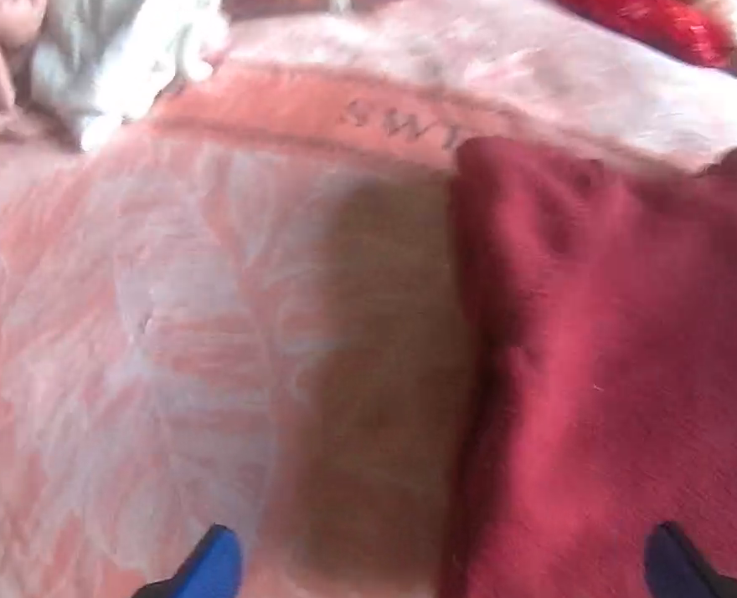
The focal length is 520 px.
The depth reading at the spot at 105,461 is 244 millimeters.
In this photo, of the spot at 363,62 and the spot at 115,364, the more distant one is the spot at 363,62.
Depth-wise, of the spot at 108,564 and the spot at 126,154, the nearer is the spot at 108,564.
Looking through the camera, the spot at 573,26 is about 567 millimeters away.
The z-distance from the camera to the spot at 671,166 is 397 millimeters.
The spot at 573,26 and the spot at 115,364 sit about 634 millimeters from each other.
